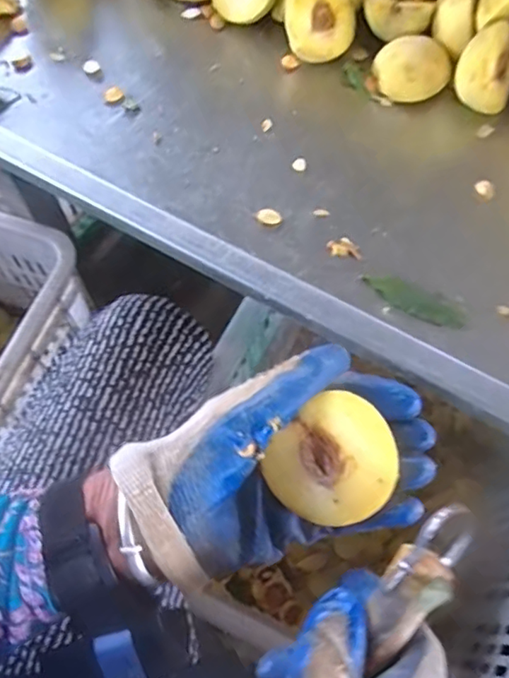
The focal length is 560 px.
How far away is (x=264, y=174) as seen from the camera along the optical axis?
0.47 m

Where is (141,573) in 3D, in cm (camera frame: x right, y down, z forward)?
(-5.3, 10.9, 25.5)

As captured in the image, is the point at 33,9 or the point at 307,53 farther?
the point at 33,9

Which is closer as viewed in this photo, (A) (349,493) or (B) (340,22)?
(A) (349,493)

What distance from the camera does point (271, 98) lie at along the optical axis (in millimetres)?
520

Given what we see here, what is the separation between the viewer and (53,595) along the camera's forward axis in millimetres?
248

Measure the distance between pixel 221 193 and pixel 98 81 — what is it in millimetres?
172

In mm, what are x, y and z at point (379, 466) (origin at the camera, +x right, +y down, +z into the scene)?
(59, 60, 260)

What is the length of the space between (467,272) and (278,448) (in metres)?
0.24

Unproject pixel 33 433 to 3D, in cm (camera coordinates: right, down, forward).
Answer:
(-15.5, 6.7, 39.1)

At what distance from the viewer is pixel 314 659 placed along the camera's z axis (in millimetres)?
212

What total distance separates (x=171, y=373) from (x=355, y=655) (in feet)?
0.81

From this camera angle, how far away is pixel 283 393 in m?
0.26

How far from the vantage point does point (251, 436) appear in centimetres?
25.7

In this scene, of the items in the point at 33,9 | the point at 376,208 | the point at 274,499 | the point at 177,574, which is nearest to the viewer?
the point at 177,574

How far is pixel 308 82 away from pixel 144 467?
41.6cm

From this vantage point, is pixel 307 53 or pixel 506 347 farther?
pixel 307 53

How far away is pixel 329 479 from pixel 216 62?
16.81 inches

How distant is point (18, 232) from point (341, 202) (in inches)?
13.90

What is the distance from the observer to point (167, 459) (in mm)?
255

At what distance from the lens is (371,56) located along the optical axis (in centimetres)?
53.6

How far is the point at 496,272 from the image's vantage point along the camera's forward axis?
0.43 meters

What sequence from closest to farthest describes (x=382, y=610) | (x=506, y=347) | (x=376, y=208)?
1. (x=382, y=610)
2. (x=506, y=347)
3. (x=376, y=208)
